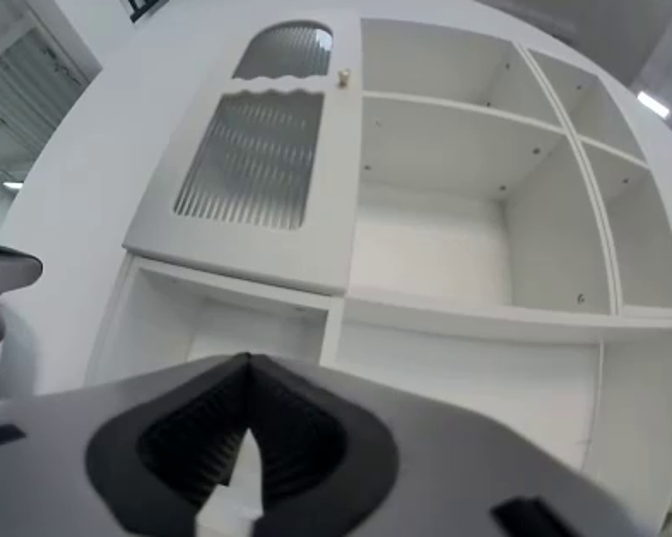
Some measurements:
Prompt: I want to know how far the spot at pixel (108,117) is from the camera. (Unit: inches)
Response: 26.1 inches

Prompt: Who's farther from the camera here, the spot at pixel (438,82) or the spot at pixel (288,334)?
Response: The spot at pixel (438,82)

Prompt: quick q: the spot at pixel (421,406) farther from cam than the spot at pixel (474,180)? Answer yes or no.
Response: No

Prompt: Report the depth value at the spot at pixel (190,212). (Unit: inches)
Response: 11.3 inches

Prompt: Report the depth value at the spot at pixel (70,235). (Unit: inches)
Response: 20.2 inches

